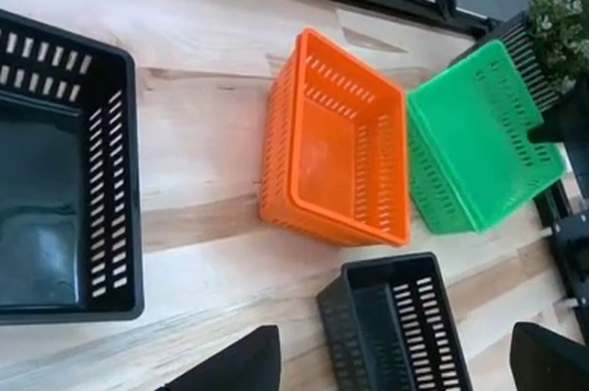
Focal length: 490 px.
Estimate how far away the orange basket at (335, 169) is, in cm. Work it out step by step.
True size ≈ 16.4 cm
Edges: (332, 243), (349, 54)
Size in the image = √((349 − 332)² + (243 − 54)²) = 190 px
Distance from the camera = focal length × true size / size in the image = 490 × 16.4 / 190 = 42.3 cm
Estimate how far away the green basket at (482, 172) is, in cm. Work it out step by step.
True size ≈ 16.1 cm
Edges: (437, 77), (506, 216)
Size in the image = √((506 − 437)² + (216 − 77)²) = 155 px
Distance from the camera = focal length × true size / size in the image = 490 × 16.1 / 155 = 50.9 cm
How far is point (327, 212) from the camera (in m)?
0.354
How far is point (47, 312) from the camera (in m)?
0.265
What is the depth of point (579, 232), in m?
0.734
